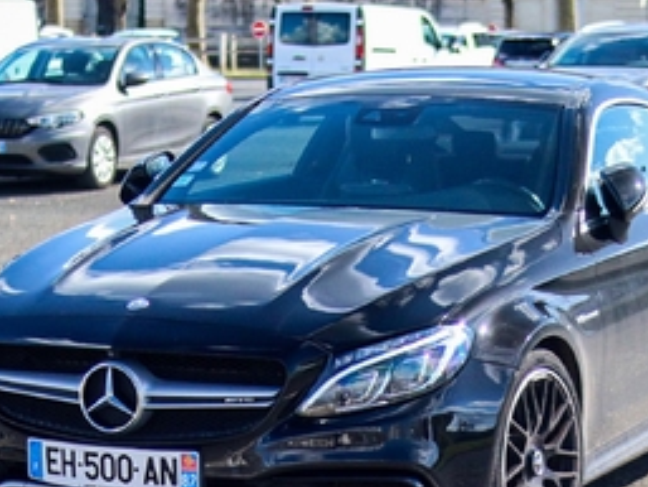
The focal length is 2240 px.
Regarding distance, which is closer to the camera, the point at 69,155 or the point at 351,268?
the point at 351,268

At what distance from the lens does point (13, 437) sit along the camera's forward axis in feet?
21.7

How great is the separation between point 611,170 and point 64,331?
2158mm

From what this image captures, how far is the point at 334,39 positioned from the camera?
38.8 metres

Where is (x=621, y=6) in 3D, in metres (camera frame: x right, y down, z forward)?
(10.49, -8.36, 78.94)

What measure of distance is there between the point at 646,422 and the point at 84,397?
2.29m

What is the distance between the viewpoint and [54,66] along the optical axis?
2486cm

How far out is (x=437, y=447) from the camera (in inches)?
252

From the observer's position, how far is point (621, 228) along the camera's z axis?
7701 millimetres

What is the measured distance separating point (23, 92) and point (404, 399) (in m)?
17.9

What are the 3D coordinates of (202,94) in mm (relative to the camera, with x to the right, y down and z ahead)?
(-1423, -1749, 26358)

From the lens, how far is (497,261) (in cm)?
702

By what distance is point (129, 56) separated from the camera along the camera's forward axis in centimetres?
2510

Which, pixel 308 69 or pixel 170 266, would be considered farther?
pixel 308 69

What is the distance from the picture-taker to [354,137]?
26.4 ft

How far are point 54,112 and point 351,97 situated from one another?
15.5 metres

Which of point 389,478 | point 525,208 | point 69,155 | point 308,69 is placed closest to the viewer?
point 389,478

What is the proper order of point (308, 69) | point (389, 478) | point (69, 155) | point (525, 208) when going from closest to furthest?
point (389, 478) < point (525, 208) < point (69, 155) < point (308, 69)

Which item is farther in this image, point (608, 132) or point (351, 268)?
point (608, 132)

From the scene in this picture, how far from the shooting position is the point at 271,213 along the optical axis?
25.2 feet

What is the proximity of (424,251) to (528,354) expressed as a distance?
499 millimetres

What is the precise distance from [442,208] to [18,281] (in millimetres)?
1517

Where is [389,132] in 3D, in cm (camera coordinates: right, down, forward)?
(24, -40, 804)
